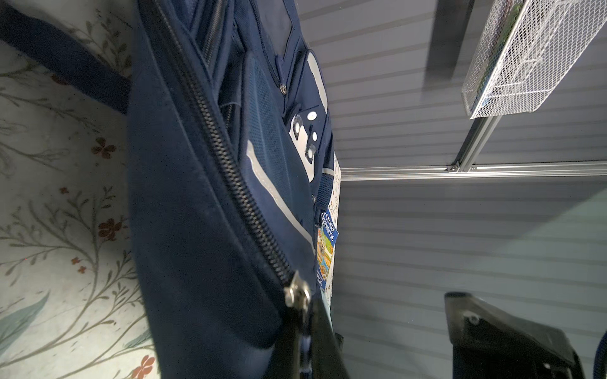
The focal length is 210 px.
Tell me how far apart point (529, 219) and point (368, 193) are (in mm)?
496

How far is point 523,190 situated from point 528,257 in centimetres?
21.0

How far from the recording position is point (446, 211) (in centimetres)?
75.7

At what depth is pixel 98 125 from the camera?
0.136 meters

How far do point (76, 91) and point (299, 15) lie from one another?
0.464 meters

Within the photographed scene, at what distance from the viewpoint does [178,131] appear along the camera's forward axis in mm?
82

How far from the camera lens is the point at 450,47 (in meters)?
0.461

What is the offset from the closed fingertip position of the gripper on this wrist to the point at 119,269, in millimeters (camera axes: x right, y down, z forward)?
(-126, 1, 52)

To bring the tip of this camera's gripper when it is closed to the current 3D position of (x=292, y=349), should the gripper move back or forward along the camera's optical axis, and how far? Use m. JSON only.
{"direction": "back", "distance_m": 0.028}

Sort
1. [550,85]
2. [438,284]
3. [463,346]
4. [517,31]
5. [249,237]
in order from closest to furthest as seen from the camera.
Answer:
[249,237] → [463,346] → [517,31] → [550,85] → [438,284]

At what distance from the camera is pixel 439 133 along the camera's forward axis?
2.205 ft

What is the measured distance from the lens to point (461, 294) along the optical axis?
0.434 ft

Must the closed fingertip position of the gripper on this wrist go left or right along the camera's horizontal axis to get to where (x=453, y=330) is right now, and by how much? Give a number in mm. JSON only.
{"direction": "right", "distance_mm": 112}

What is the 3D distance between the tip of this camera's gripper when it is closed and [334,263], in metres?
0.758

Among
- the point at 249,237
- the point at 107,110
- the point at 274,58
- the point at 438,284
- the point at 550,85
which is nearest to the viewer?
the point at 249,237

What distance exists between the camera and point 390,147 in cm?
77.2

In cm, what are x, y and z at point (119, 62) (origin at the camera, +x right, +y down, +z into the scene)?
(-12.5, -8.1, 14.5)

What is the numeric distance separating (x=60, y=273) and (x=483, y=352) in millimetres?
284

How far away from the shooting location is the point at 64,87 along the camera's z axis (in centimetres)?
12.2

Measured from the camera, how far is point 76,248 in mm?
126

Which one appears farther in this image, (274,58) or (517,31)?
(517,31)

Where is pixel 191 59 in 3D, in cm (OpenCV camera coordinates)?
(-4.4, -4.8, 8.4)

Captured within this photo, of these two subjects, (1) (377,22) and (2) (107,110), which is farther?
(1) (377,22)

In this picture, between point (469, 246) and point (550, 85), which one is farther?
point (469, 246)

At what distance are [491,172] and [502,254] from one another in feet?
0.857

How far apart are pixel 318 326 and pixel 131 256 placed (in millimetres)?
152

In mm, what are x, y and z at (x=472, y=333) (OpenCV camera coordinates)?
(121, 98, 153)
